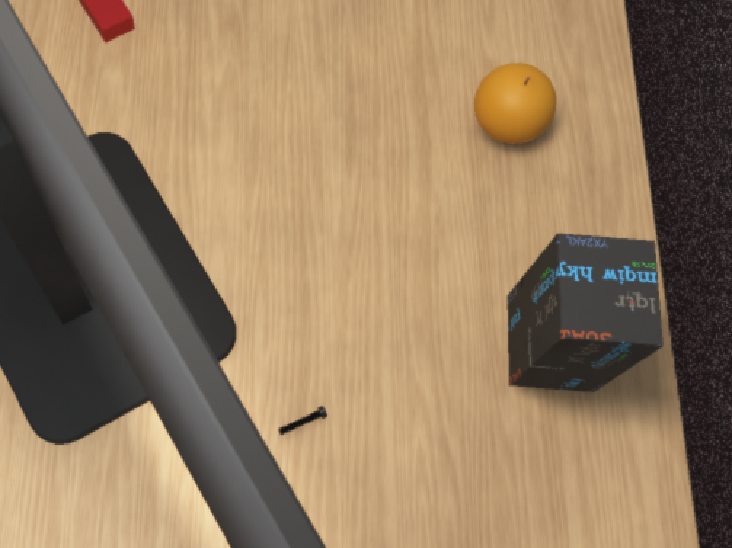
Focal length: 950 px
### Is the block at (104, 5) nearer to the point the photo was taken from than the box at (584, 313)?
no

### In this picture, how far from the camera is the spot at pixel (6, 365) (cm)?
68.6

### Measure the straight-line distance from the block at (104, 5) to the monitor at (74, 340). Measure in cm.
29.7

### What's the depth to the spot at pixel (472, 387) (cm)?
73.6

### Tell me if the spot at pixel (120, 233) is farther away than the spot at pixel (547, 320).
no

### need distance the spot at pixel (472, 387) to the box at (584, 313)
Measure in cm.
13.7

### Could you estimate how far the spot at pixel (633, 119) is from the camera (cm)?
83.7

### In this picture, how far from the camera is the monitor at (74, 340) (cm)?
69.9

